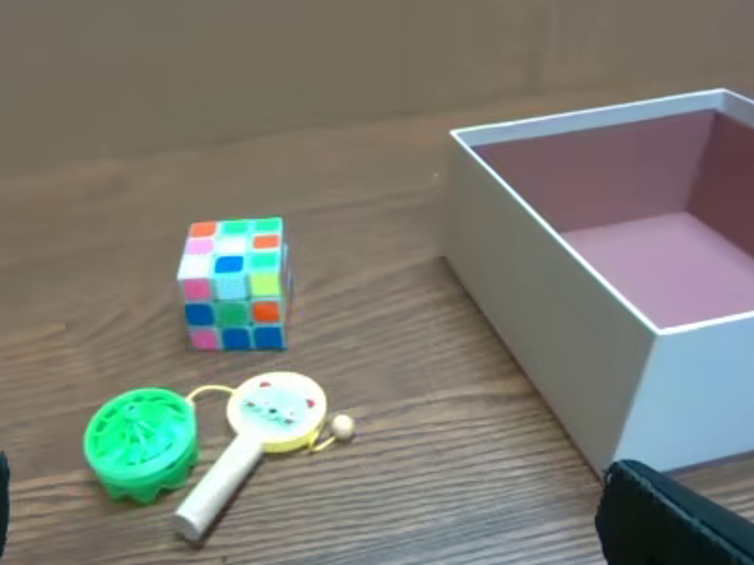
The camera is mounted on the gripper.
Measured from the fingertips, the colourful puzzle cube near (232, 279) is 24 centimeters away.
From the viewpoint of this photo, the green round toy near (141, 434) is 28 centimeters away.
Measured left/right from the fingertips, the green round toy near (141, 434) sits 8 centimeters to the left.
